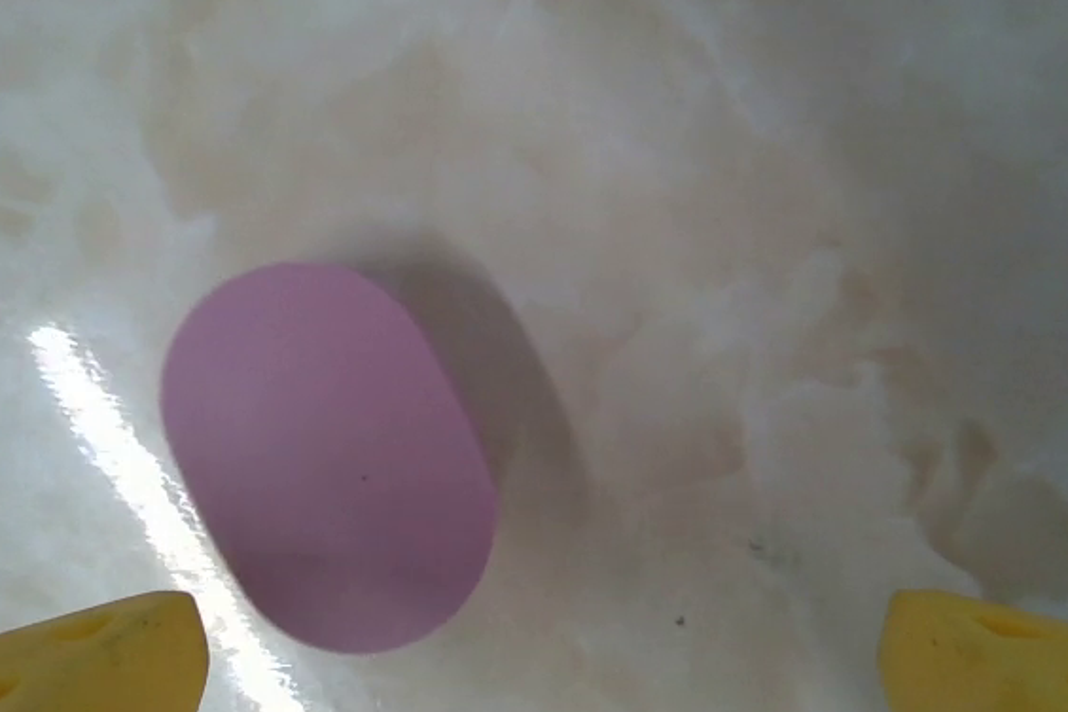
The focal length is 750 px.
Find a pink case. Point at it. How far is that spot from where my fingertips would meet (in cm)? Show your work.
Where the fingertips would meet: at (545, 628), depth: about 9.3 cm
Pink case: at (328, 453), depth: about 10.7 cm
Ahead = object depth - fingertip depth = 10.7 - 9.3 = 1.4 cm
Right of the fingertips: about -3.1 cm
Down from the fingertips: about -2.0 cm
Distance = sqrt(ahead^2 + right^2 + down^2) = sqrt(1.4^2 + (-3.1)^2 + (-2.0)^2) = 3.9 cm
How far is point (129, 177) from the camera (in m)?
0.13
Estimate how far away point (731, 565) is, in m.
0.14
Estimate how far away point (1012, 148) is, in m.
0.14
